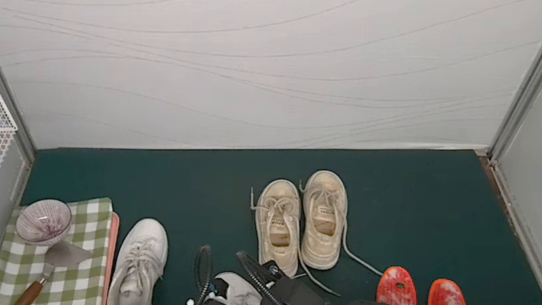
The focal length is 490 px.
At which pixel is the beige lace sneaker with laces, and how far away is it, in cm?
(325, 204), 105.2 cm
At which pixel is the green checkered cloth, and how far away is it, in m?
(73, 300), 0.966 m
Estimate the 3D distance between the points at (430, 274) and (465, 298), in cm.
7.9
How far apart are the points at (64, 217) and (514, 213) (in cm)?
104.5
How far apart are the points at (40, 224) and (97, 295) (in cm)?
23.4
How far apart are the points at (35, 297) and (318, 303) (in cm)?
60.9
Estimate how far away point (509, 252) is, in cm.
107.2
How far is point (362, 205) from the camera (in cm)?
111.5
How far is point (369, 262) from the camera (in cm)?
103.4
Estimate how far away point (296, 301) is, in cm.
61.8
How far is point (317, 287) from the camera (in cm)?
100.1
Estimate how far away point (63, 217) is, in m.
1.073
